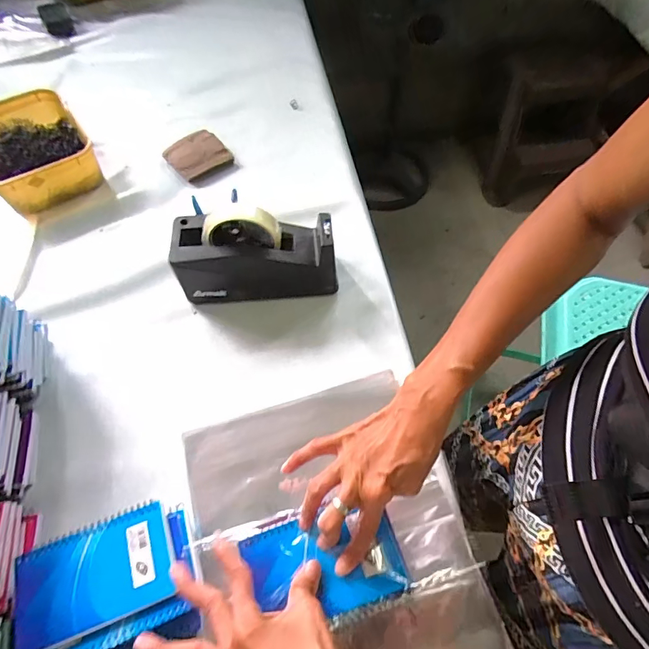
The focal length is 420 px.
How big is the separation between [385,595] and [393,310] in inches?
12.75

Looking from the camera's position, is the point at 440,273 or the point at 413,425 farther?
the point at 440,273

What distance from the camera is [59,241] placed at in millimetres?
622

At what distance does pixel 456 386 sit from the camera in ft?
1.12

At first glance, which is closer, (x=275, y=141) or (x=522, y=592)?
(x=522, y=592)

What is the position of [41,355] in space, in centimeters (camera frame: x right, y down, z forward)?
(-35.5, 3.9, 52.8)

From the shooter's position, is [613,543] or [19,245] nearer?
[613,543]

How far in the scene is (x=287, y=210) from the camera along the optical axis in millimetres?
651

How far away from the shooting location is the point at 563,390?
36.3 cm

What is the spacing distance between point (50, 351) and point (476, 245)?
1.63m

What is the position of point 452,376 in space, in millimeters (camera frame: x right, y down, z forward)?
(104, 43, 343)

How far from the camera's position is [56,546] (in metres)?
0.39

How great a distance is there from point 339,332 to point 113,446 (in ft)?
0.97

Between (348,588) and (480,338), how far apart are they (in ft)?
0.77

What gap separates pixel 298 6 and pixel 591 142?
4.166 ft

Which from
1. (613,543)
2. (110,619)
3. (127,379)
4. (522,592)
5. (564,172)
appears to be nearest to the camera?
(613,543)

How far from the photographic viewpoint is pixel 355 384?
1.651 ft

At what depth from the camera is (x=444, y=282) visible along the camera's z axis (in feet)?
5.52

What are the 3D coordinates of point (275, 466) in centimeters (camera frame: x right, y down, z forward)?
(-5.3, 15.6, 46.3)

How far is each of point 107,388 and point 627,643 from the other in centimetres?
54.1

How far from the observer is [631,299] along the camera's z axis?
473 mm

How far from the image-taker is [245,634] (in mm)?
289

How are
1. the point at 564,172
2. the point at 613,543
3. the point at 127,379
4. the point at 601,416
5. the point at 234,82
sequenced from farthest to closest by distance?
1. the point at 564,172
2. the point at 234,82
3. the point at 127,379
4. the point at 601,416
5. the point at 613,543
